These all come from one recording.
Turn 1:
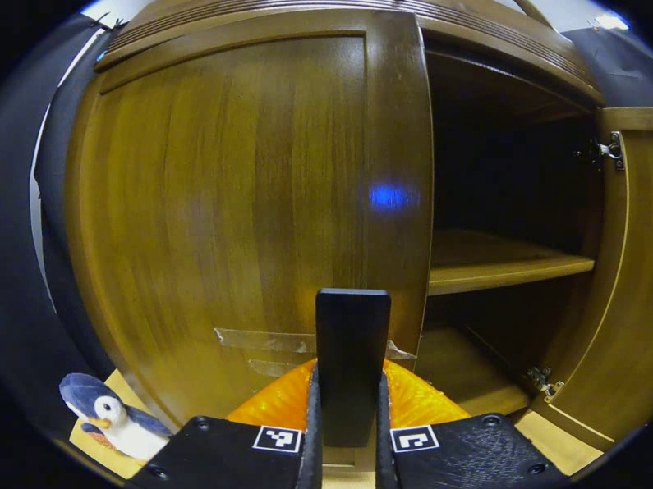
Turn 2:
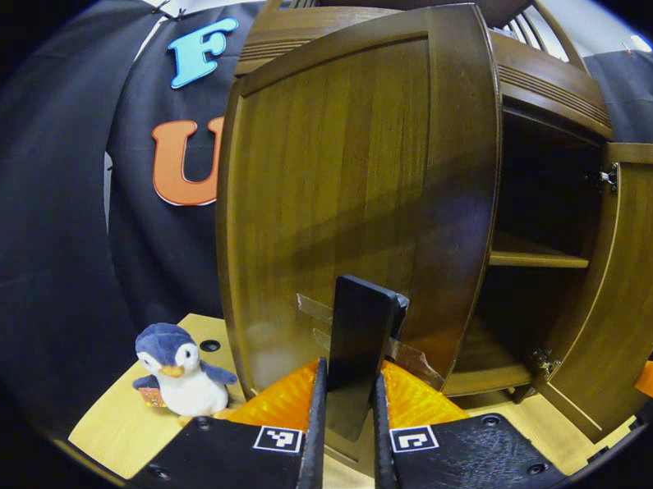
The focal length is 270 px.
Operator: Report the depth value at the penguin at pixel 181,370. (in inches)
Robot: around 11.5 inches
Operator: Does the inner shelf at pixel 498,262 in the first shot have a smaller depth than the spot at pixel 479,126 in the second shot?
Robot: no
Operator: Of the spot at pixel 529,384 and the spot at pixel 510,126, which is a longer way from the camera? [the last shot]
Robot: the spot at pixel 529,384
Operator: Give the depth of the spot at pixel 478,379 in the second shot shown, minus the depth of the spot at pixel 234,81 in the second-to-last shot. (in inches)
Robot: 9.3 inches
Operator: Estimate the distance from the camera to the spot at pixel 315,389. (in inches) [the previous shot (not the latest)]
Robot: around 4.2 inches
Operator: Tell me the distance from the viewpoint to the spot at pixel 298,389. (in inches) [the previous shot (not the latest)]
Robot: around 4.2 inches
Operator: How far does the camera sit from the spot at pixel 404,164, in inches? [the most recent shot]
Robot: around 4.8 inches
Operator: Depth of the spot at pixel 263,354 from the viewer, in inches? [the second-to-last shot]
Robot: around 6.3 inches
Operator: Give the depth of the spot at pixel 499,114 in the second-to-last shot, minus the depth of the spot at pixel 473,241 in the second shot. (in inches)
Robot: 6.0 inches
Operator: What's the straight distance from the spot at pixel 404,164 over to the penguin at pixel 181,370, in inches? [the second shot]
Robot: around 15.4 inches
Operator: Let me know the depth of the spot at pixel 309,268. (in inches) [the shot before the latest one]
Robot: around 5.7 inches
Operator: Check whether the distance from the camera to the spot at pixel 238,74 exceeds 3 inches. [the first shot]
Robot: yes
